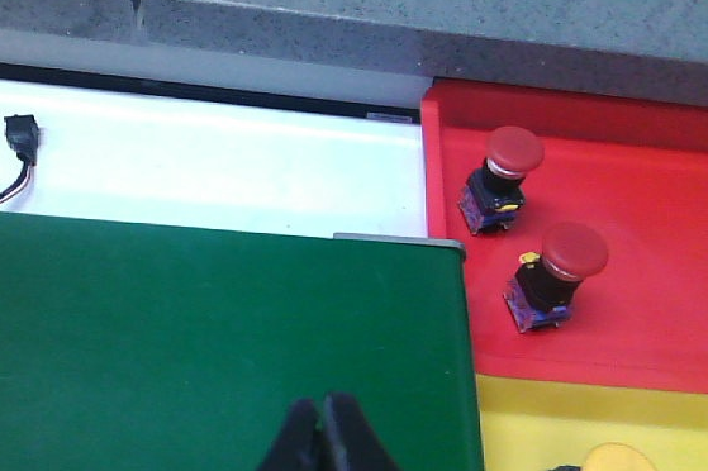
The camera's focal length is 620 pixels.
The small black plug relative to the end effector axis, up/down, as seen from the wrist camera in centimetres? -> Moving 1.3 cm up aligns it.
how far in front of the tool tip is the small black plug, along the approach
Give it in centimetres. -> Approximately 36.4 cm.
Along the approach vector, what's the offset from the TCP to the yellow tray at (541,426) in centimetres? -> 22.6 cm.
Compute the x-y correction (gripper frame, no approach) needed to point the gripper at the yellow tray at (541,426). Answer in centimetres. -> It's 13.0 cm right and 14.7 cm down in the gripper's frame.
